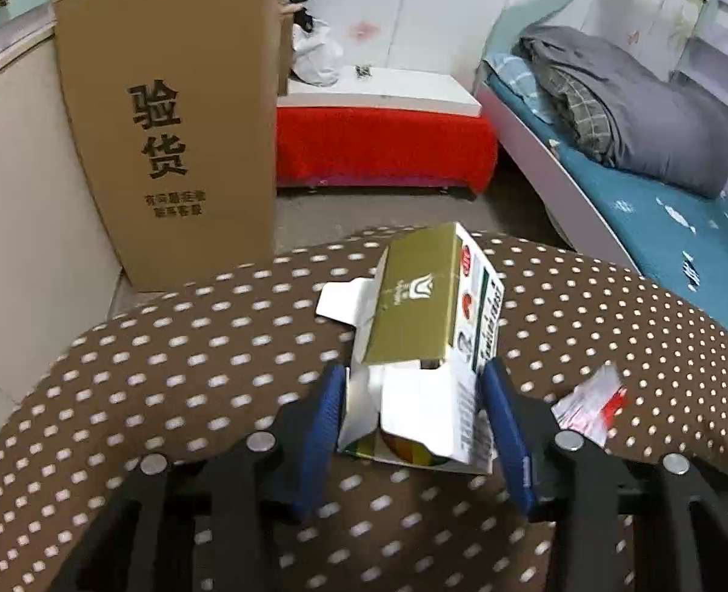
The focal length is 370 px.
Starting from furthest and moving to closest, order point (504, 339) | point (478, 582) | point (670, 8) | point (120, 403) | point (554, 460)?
point (670, 8)
point (504, 339)
point (120, 403)
point (478, 582)
point (554, 460)

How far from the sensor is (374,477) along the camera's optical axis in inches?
4.52

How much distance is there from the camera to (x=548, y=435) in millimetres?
77

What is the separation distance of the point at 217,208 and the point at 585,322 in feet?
2.65

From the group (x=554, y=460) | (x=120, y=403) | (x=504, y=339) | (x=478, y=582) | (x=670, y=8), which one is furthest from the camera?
(x=670, y=8)

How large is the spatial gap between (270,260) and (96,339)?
0.09 m

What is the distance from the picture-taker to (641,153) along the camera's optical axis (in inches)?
32.79

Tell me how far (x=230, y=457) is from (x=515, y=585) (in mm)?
103

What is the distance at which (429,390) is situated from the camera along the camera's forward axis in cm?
9.4

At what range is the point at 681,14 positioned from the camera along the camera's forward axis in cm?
89.5

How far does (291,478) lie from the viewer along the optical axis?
7.3cm

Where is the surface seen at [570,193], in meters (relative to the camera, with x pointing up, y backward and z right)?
(0.278, -0.877, 0.559)

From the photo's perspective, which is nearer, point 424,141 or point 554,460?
point 554,460

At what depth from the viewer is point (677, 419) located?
13.1 cm

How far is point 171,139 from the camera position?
633 millimetres

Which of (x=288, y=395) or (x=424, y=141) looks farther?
(x=424, y=141)

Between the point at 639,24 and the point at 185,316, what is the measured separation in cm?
200.5

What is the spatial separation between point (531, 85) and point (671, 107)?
20.42 inches

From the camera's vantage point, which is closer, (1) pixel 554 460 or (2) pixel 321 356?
(1) pixel 554 460

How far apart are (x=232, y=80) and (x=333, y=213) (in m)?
0.69

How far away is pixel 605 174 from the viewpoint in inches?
33.93

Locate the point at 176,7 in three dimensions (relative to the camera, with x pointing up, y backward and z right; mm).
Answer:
(465, -421, -336)

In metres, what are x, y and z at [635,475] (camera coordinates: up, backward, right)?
(-0.042, -0.060, 0.059)
